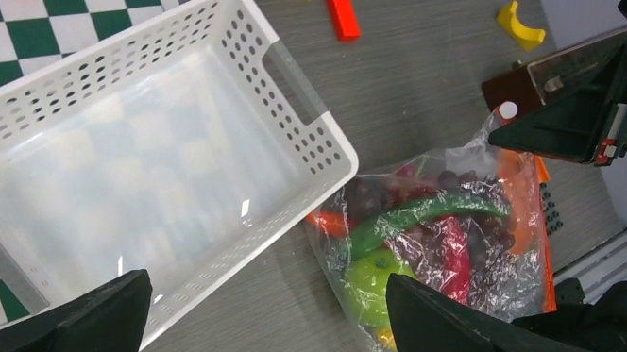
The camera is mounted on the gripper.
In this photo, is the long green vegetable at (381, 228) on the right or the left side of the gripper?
right

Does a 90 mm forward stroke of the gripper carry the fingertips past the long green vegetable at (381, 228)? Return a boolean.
false

